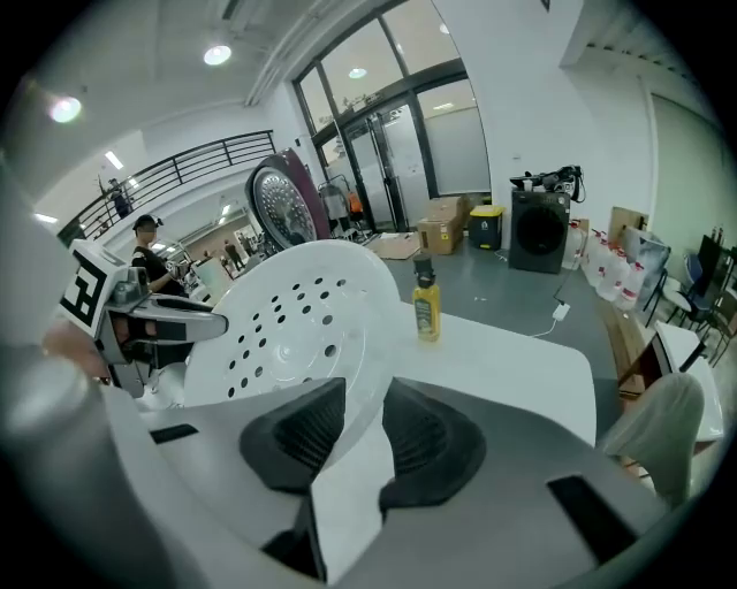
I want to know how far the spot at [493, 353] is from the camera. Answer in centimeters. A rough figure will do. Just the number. 31
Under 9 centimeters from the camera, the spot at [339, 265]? No
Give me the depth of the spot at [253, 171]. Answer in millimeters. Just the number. 306
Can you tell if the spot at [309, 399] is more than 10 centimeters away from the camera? No
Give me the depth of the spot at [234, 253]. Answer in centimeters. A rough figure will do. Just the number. 509
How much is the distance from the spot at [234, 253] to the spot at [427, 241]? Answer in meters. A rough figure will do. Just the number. 6.09
